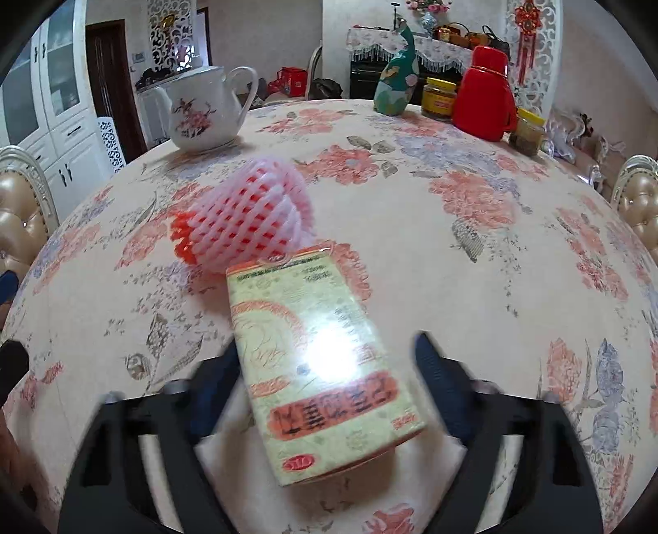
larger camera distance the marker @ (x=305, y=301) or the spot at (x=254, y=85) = Not in frame
